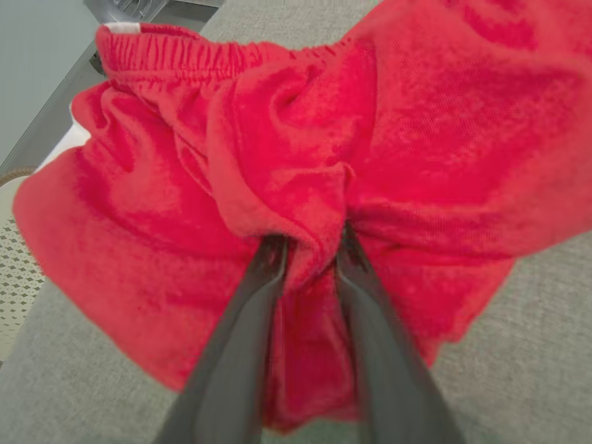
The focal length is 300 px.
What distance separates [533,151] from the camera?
0.096 m

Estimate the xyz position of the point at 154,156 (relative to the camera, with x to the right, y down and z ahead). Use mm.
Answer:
(-59, -28, 125)

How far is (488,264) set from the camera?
0.099m

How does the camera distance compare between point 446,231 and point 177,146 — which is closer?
point 446,231

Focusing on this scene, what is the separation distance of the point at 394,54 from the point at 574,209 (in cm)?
7.9

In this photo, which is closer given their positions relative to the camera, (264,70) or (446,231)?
(446,231)

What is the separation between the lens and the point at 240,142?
4.48 inches

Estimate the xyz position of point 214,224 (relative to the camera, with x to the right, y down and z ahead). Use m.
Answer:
(-0.032, 0.001, 0.117)

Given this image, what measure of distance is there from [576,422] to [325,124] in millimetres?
124

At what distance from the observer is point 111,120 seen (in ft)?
0.442

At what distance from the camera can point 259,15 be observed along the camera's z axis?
174 mm

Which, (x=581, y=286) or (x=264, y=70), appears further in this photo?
(x=264, y=70)

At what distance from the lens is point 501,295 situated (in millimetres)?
95

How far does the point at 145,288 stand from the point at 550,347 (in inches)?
5.39

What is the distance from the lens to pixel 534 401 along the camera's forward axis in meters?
0.084

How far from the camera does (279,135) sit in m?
0.118

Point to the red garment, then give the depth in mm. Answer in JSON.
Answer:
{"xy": [401, 123], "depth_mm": 110}

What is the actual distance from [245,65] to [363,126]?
6.0 centimetres
